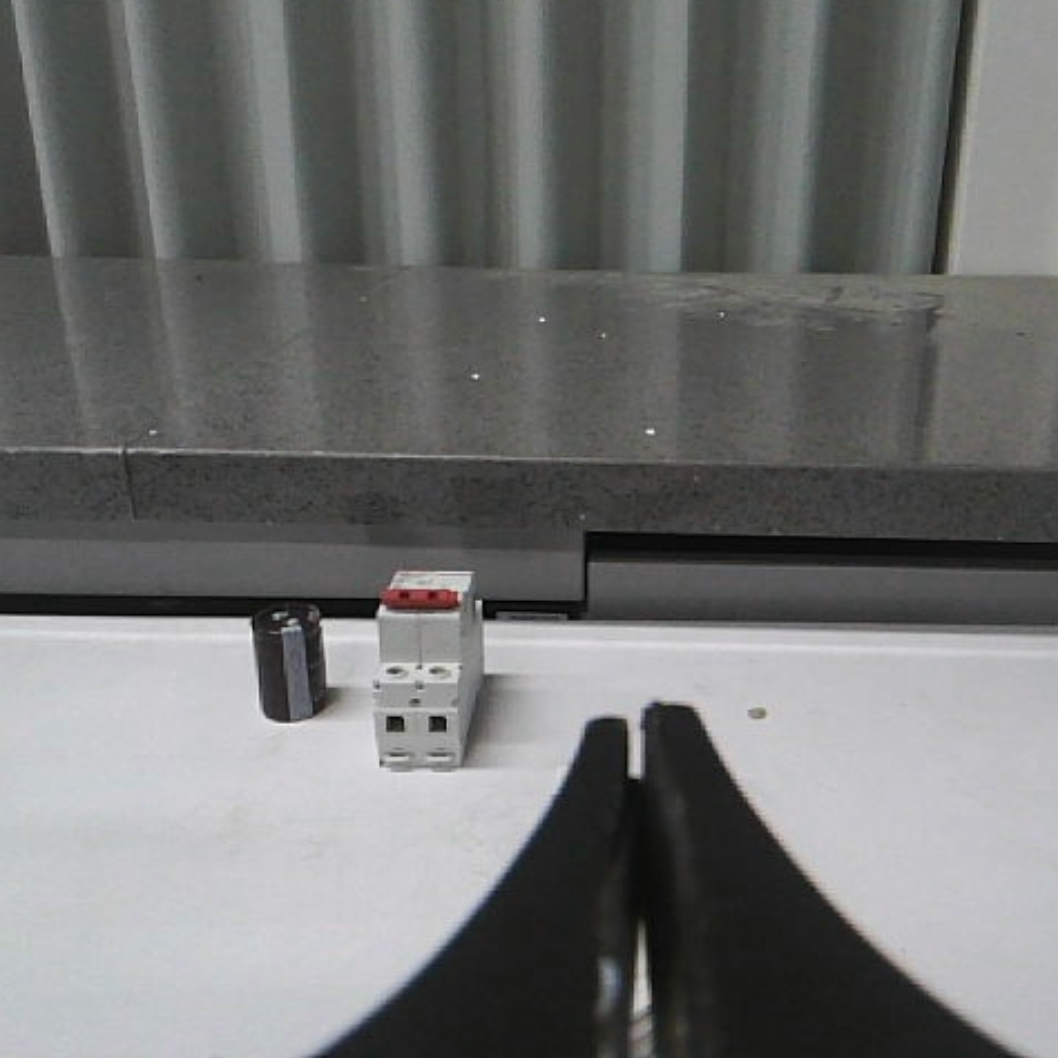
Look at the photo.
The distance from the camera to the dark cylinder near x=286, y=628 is 475 mm.
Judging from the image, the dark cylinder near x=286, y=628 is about 51 mm long.
